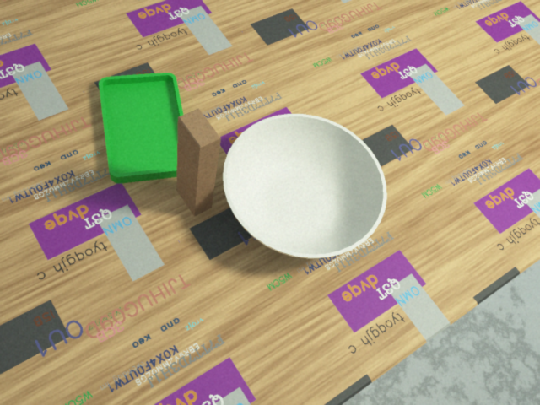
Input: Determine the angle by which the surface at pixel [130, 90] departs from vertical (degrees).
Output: 90 deg.
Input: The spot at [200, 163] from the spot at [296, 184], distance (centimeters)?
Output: 13 cm.
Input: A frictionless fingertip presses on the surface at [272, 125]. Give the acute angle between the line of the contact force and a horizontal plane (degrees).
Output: 21 deg.
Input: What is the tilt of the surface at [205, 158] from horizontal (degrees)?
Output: 90 deg.
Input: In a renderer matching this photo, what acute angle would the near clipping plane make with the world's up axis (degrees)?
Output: 60 deg.
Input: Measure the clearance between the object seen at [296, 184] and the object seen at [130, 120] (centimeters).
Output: 4 cm.
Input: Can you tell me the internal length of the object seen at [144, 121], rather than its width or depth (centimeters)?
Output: 11 cm.
